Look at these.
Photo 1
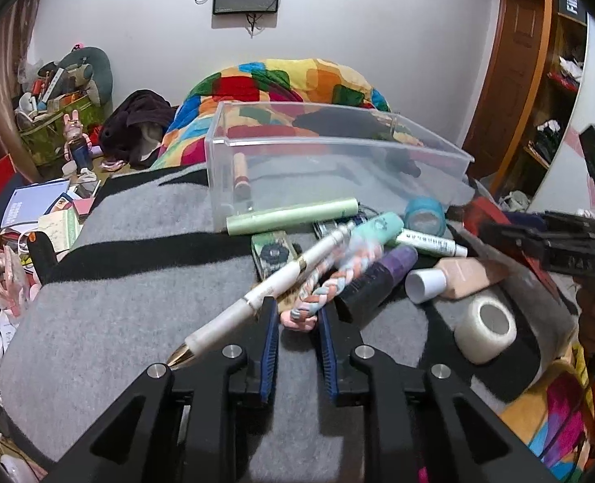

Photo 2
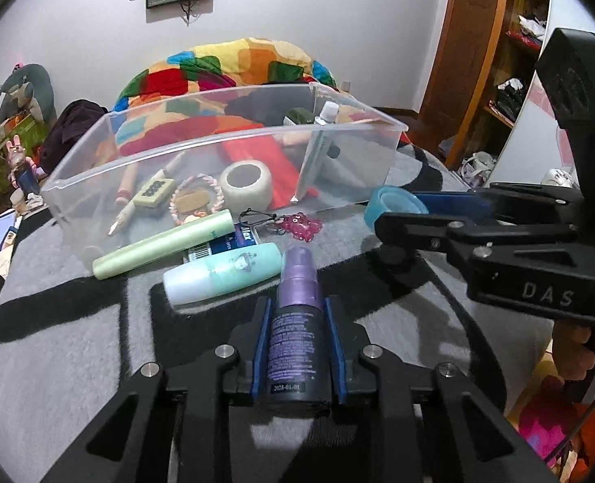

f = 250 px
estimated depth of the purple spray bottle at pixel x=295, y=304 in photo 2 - 10.7 centimetres
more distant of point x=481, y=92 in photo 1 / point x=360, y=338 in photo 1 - point x=481, y=92 in photo 1
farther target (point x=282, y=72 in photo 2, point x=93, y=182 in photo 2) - point x=282, y=72 in photo 2
